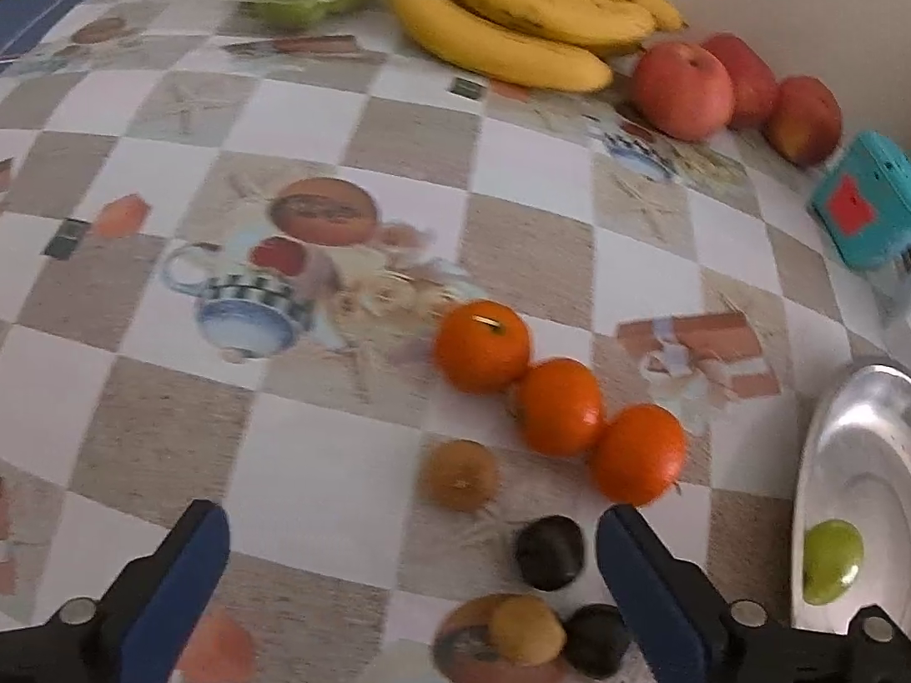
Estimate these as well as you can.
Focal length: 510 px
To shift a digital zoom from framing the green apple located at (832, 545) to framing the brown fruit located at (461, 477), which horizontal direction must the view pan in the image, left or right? Left
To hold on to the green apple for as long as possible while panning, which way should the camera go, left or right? Right
